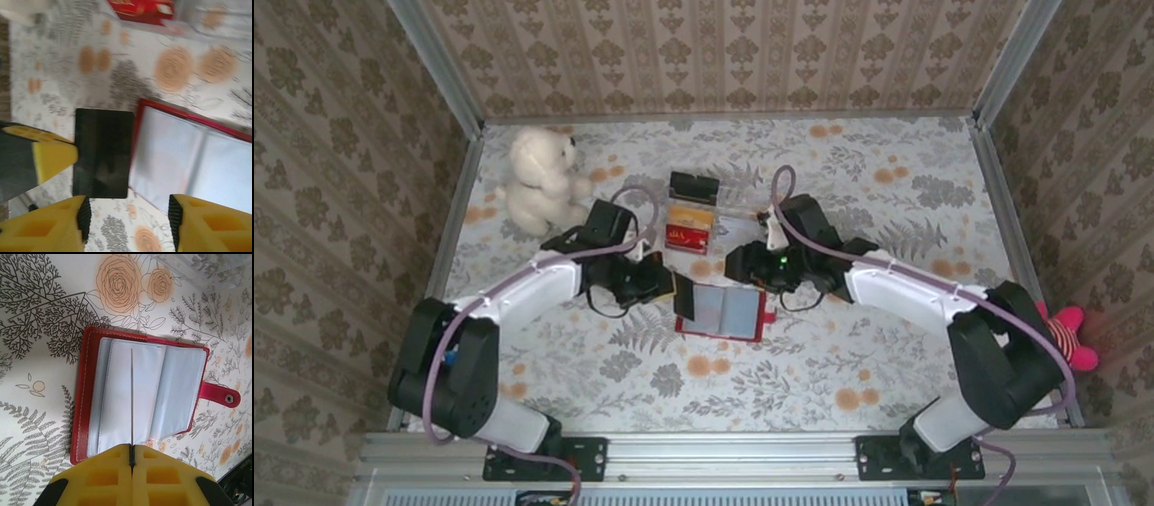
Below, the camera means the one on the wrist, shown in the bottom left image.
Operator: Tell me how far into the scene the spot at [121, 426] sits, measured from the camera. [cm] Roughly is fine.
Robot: 17 centimeters
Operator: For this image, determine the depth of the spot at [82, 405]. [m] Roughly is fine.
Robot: 0.15 meters
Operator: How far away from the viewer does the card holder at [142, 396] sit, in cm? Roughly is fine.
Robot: 18 centimeters
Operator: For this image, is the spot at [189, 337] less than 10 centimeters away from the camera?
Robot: no
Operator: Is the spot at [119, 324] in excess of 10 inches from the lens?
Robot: no
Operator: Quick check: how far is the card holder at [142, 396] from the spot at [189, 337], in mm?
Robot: 87 millimeters
